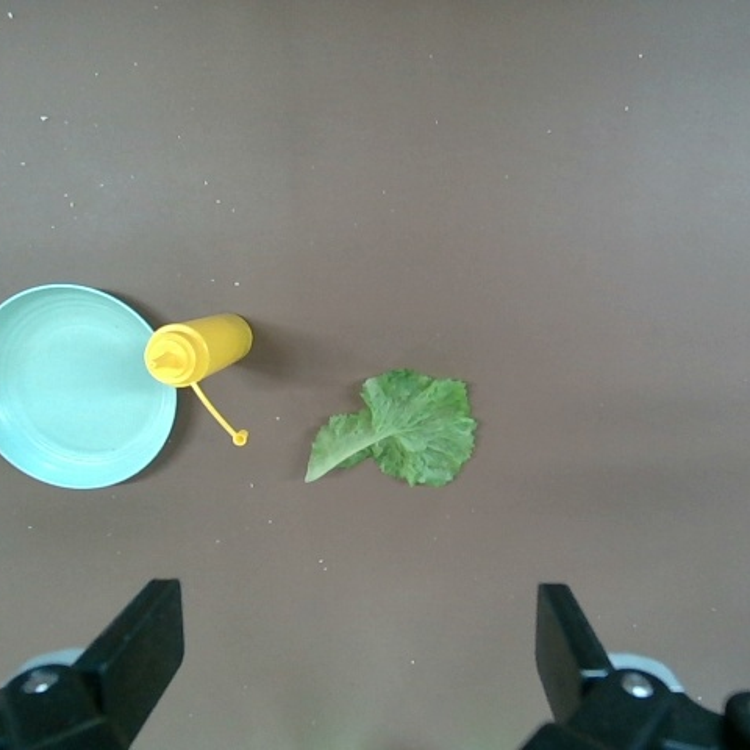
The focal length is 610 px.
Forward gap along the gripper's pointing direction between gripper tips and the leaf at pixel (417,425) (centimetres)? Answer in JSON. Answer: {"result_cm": 41.8}
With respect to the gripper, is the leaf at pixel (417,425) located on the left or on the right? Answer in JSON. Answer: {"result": "right"}
